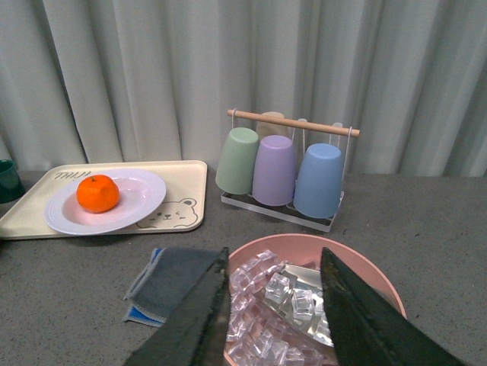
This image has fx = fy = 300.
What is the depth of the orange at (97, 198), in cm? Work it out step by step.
True span ~ 7.4 cm
Edges: (97, 174), (97, 212)
Span in pixels = 212 - 174 = 38 px
Distance = focal length * true span / span in pixels = 300 * 7.4 / 38 = 58.4 cm
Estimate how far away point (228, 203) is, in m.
0.638
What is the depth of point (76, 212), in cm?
58.6
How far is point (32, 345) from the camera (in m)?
0.370
